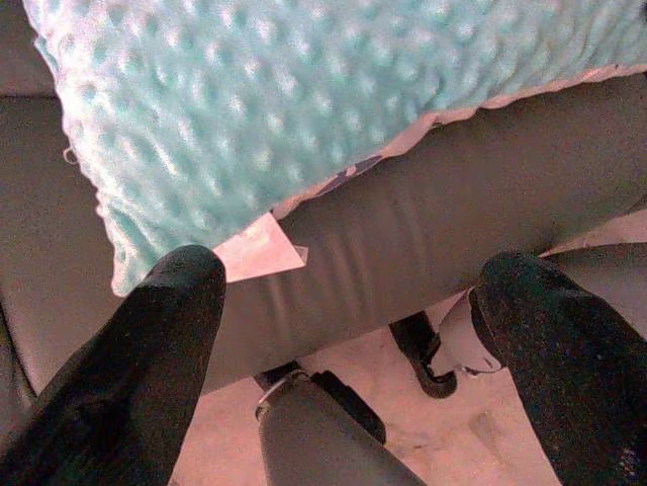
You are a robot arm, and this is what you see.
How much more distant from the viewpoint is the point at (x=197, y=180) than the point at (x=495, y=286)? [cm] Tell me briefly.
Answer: About 7.1 cm further away.
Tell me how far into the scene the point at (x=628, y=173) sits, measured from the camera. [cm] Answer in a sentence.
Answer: I'd estimate 34.0 cm.
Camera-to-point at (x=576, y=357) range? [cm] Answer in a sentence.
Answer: It's roughly 6.9 cm from the lens.
